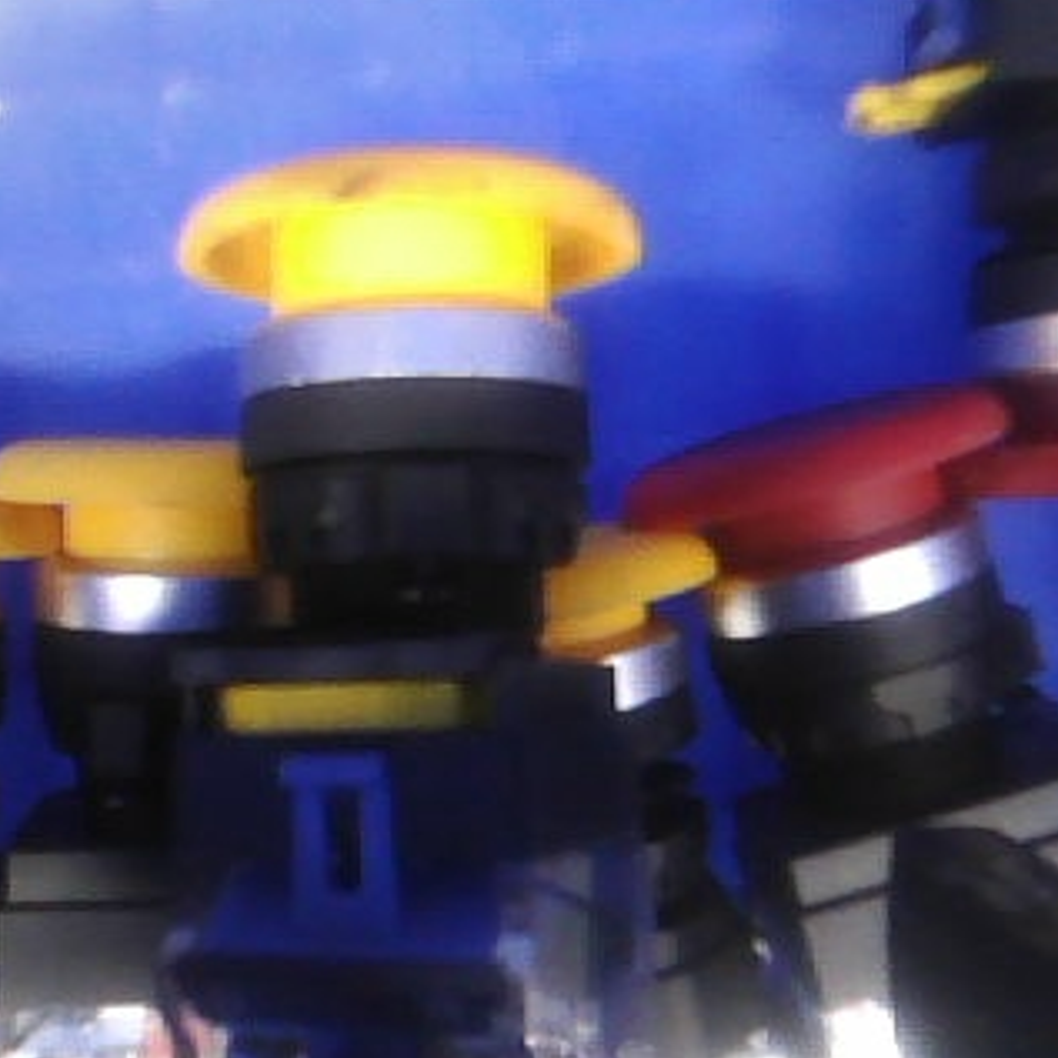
1. If some code reports x(the yellow button at pixel [145, 502]) < x(the yellow round cap at pixel [345, 228]) for this photo, which way across the image, left or right, does its x-axis run?
Options: left | right
right
2. If this photo were flipped left-to-right, would the yellow round cap at pixel [345, 228] appear to the right or left of the red button at pixel [829, 485]?
Options: right | left
right
3. If this photo were mirrored by mistake, on which side of the yellow button at pixel [145, 502] would the red button at pixel [829, 485] appear, left or right?
Options: left | right
left
4. If you cropped rows off the top of the photo one at a time, which of the red button at pixel [829, 485] or the yellow round cap at pixel [345, 228] would disappear first?
Options: the yellow round cap | the red button
the yellow round cap
